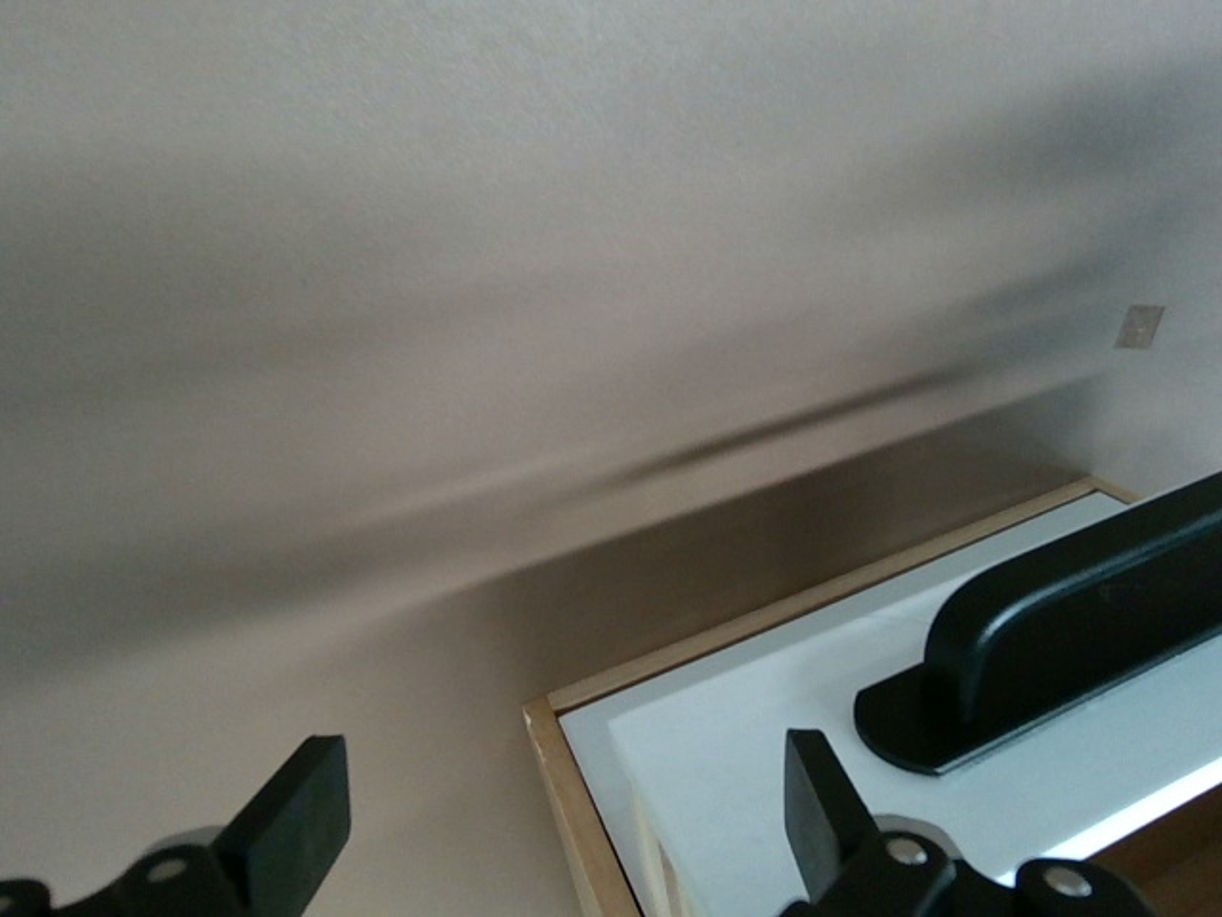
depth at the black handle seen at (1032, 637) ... 0.191 m
